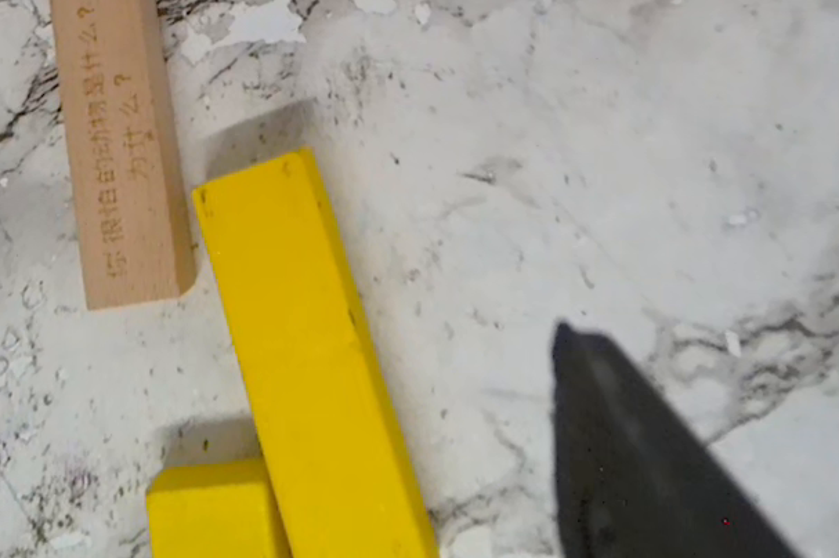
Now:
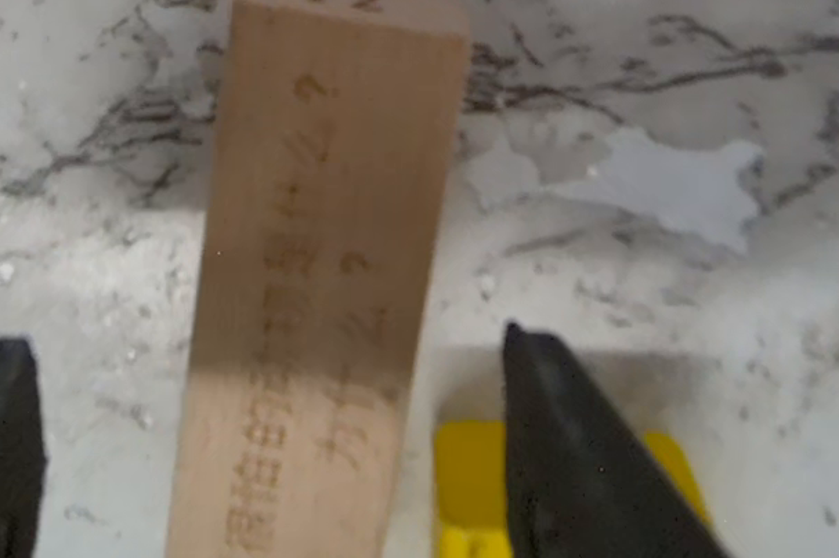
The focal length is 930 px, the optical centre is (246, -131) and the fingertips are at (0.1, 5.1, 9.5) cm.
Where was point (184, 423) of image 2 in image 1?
[72, 187]
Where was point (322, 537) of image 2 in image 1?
[143, 220]
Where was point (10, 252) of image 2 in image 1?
[4, 171]
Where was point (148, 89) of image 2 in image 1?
[45, 66]
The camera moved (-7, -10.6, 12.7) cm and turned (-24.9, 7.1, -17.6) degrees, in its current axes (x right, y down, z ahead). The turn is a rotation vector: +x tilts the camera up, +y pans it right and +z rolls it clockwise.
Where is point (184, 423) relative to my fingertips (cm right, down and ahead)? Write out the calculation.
In image 1: (72, 187)
Lens distortion: small
Without the rotation = (72, 187) rotated by (24.9, -7.1, 17.6) degrees = (-69, -305)
Shift in y = -305 − 423 = -728 px
Pixels from centre = -305 − (-131) = -174 px
Depth = (focal length × move down − pixels from centre × move ahead) ÷ shift = (930 × (-10.6) − (-174) × 12.7) ÷ (-728) = (-9858 − (-2209.8)) ÷ (-728) = -7648.2 ÷ (-728) = 10.5 cm
Right of the camera ≈ -0.7 cm
Down from the camera ≈ 5.8 cm
From the fingertips = (right, down, depth) − fingertips = (-0.7, 5.8, 10.5) − (0.1, 5.1, 9.5) = (-0.8, 0.7, 1.0) cm
Would the fingertips close on that exact spot? maybe
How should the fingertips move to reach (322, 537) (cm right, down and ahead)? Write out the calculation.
In image 1: (143, 220)
Lens distortion: small
Without the rotation = (143, 220) rotated by (24.9, -7.1, 17.6) degrees = (-5, -254)
Shift in y = -254 − 537 = -791 px
Pixels from centre = -254 − (-131) = -123 px
Depth = (focal length × move down − pixels from centre × move ahead) ÷ shift = (930 × (-10.6) − (-123) × 12.7) ÷ (-791) = (-9858 − (-1562.1)) ÷ (-791) = -8295.9 ÷ (-791) = 10.5 cm
Right of the camera ≈ 0.9 cm
Down from the camera ≈ 7.1 cm
From the fingertips = (right, down, depth) − fingertips = (0.9, 7.1, 10.5) − (0.1, 5.1, 9.5) = (0.8, 2.0, 1.0) cm
Would the fingertips close on that exact spot? no
